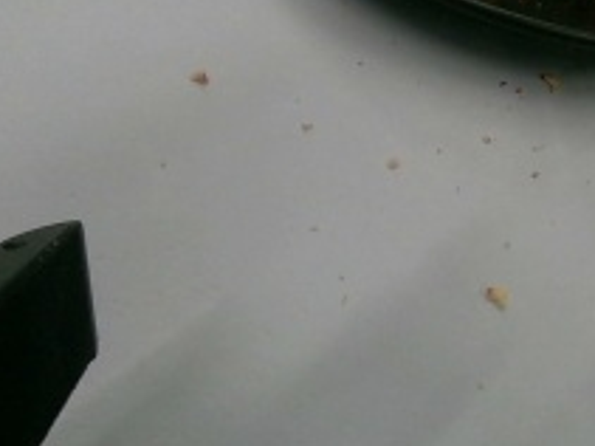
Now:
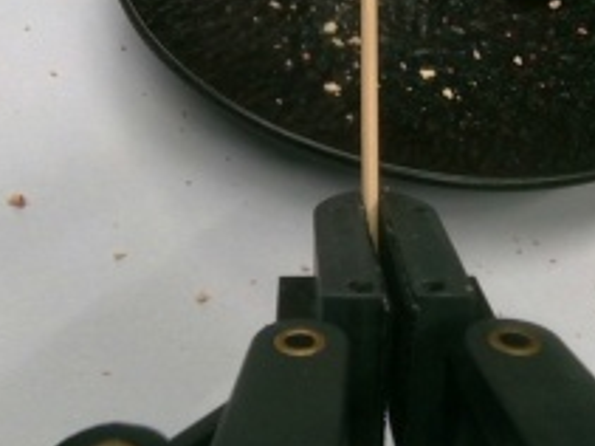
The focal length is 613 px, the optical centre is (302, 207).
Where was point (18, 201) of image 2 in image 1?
[201, 79]
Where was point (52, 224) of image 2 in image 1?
[236, 99]
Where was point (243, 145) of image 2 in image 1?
[406, 30]
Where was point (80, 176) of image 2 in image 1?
[255, 57]
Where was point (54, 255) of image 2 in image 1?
[245, 126]
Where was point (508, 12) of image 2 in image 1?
out of view
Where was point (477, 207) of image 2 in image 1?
out of view
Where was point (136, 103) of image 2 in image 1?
out of view
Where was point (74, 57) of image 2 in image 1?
out of view
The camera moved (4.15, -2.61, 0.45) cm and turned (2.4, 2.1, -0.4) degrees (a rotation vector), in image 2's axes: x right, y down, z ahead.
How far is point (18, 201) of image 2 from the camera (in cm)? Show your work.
In image 1: (201, 79)
Lens distortion: small
Corrected for the turn = (201, 79) rotated by (-2.4, -2.1, 0.4) degrees = (179, 104)
Shift in x = 179 - 18 = 161 px
Pixels from centre = 179 - 302 = -123 px
Depth = (focal length * move right - pixels from centre * move ahead) / shift = (613 * 4.15 - (-123) * 0.45) / 161 = (2543.95 - (-55.35)) / 161 = 2599.3 / 161 = 16.1 cm
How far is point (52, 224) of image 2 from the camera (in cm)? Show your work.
In image 1: (236, 99)
Lens distortion: small
Corrected for the turn = (236, 99) rotated by (-2.4, -2.1, 0.4) degrees = (214, 124)
Shift in x = 214 - 52 = 162 px
Pixels from centre = 214 - 302 = -88 px
Depth = (focal length * move right - pixels from centre * move ahead) / shift = (613 * 4.15 - (-88) * 0.45) / 162 = (2543.95 - (-39.6)) / 162 = 2583.55 / 162 = 15.9 cm
